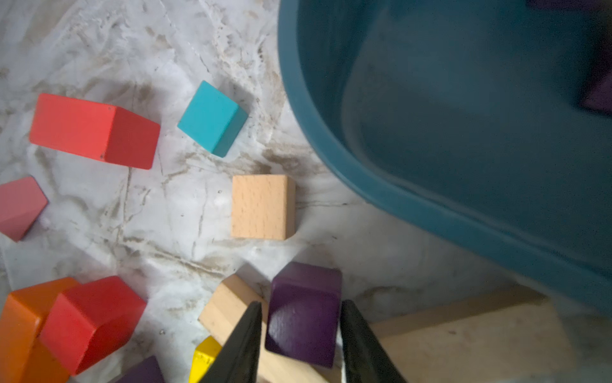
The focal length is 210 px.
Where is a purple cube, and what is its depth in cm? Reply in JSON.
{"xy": [307, 288], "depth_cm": 8.6}
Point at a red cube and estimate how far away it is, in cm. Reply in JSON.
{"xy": [96, 311], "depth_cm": 11.5}
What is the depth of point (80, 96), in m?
0.162
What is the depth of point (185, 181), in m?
0.138
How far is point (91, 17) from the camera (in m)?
0.165
